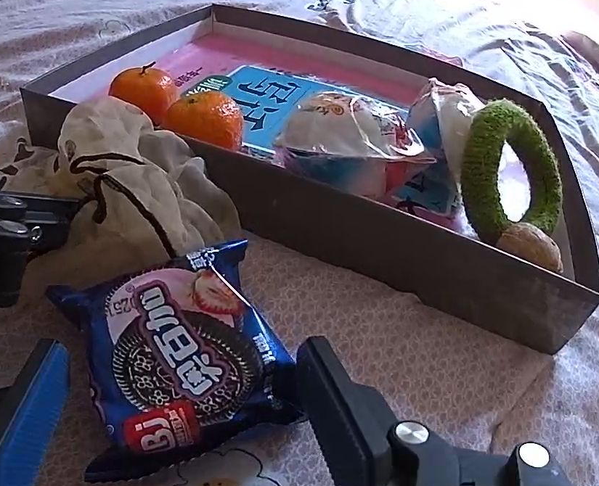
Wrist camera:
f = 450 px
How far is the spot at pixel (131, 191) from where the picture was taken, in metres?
roughly 0.13 metres
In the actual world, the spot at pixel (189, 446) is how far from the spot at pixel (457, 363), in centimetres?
roughly 10 centimetres
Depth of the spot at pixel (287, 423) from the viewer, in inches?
roughly 5 inches
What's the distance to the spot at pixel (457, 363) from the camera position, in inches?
roughly 6 inches
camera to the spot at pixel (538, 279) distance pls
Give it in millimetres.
roughly 158 millimetres
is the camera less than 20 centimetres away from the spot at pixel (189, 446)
yes
